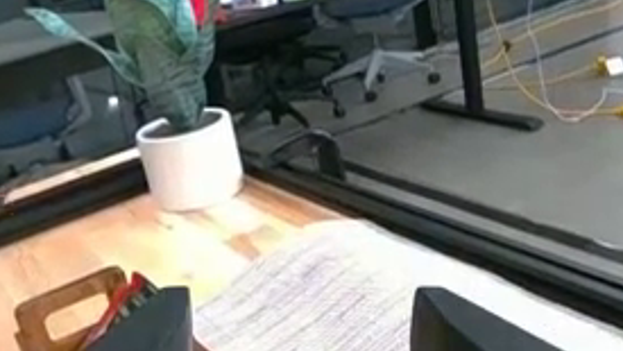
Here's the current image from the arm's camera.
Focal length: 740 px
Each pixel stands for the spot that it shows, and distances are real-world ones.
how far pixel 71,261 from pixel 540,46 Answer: About 3969 millimetres, straight-line.
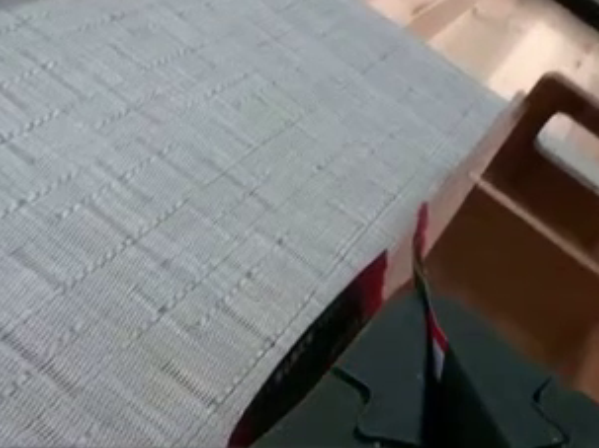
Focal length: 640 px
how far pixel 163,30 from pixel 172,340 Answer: About 155 millimetres, straight-line.
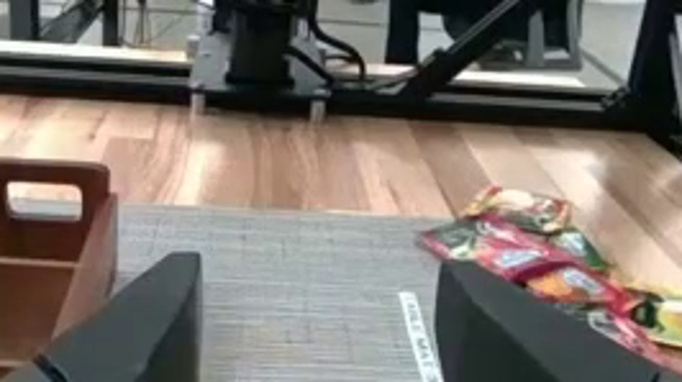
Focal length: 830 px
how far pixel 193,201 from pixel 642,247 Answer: About 303 millimetres, straight-line.
